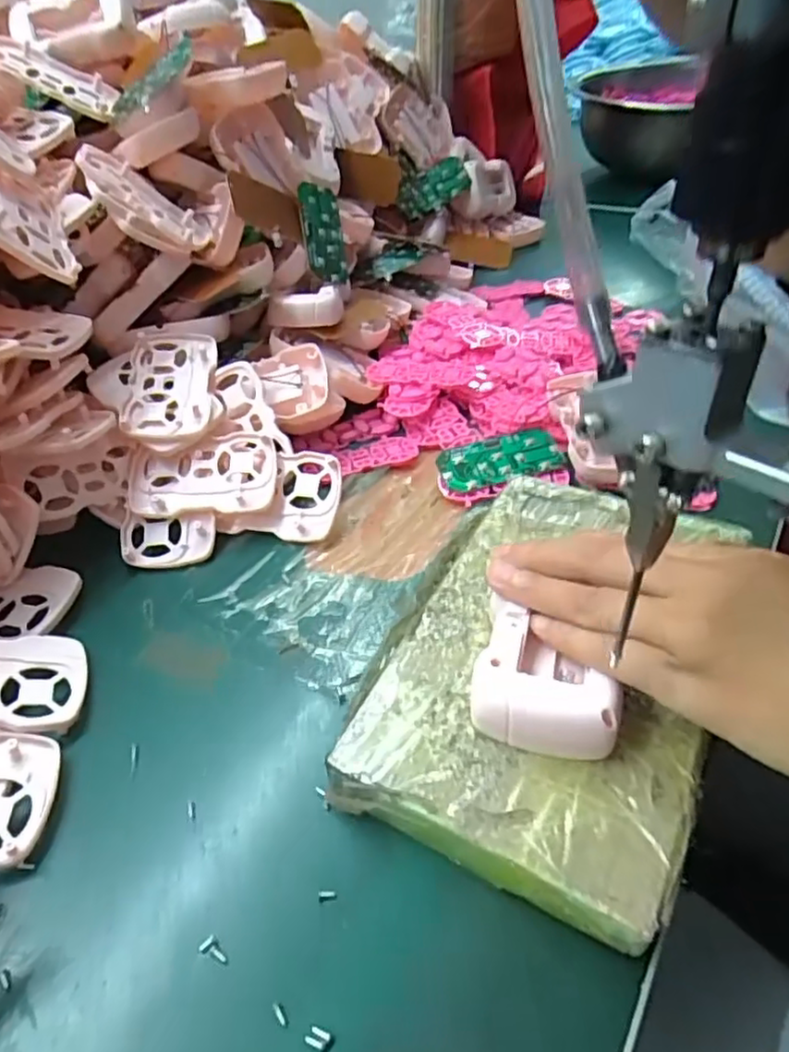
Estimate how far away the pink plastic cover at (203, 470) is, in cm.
39.5
